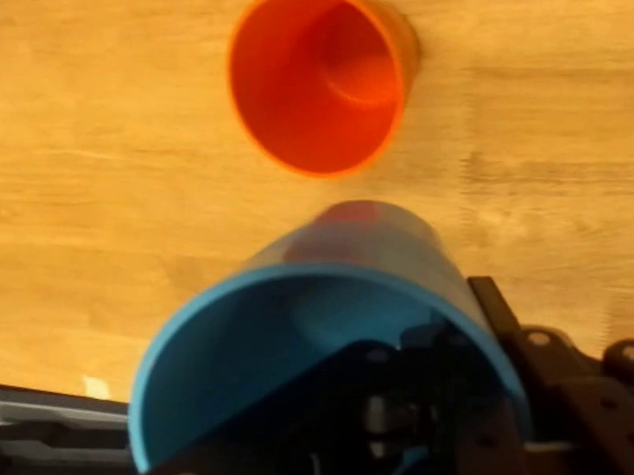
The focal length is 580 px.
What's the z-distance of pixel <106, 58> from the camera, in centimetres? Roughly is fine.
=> Roughly 37 centimetres from the viewpoint.
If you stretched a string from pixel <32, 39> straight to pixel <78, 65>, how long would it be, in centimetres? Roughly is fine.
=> The distance is about 3 centimetres.
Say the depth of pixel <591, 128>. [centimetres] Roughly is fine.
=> It's 29 centimetres away.
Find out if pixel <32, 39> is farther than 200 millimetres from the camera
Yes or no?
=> yes
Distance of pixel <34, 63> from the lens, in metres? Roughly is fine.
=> Roughly 0.39 metres from the viewpoint.
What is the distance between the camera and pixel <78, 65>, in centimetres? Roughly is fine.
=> Estimated at 38 centimetres.
